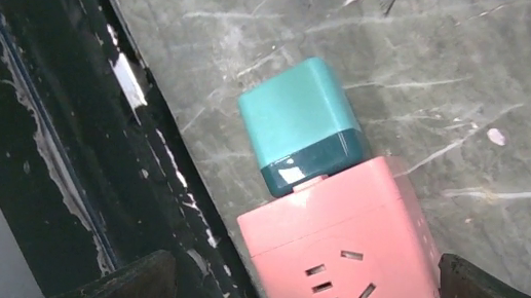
- the pink cube at (340, 244) depth: 15 cm
- the pink cube at (340, 244) left/right of gripper: right
- range to the teal plug at (306, 137) from gripper tips: 5 cm
